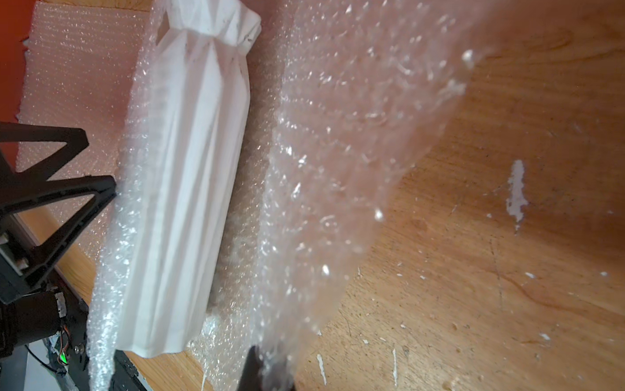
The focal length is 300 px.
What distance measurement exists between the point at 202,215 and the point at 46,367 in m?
0.510

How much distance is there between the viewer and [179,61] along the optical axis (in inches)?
7.08

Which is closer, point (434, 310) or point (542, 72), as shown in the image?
point (542, 72)

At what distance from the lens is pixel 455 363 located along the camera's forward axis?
179 millimetres

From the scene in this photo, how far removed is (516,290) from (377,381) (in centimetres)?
9.4

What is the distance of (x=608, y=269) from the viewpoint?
0.506ft

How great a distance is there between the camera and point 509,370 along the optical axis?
169 mm

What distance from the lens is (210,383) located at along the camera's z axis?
26.4 cm

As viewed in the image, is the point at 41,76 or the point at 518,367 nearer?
the point at 518,367

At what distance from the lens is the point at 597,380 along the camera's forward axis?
0.156 metres

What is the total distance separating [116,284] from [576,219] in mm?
272

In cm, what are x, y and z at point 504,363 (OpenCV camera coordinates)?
(9.6, 8.0, 17.0)

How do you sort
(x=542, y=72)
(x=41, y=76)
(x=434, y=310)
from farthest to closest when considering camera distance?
(x=41, y=76)
(x=434, y=310)
(x=542, y=72)

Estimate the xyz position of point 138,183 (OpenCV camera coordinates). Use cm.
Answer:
(-12.1, -0.8, 19.0)

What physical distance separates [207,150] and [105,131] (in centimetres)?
25.8

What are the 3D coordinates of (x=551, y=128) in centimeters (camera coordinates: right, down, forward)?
(11.2, -3.0, 16.2)

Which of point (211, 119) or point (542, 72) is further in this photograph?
point (211, 119)

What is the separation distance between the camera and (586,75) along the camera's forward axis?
15.7cm

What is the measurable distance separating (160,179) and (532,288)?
0.714 ft

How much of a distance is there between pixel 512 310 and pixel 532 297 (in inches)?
0.42

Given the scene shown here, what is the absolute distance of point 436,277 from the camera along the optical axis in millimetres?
184

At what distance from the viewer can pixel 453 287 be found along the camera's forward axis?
0.180 meters

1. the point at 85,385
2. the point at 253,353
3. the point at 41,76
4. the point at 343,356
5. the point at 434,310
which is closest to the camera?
the point at 253,353
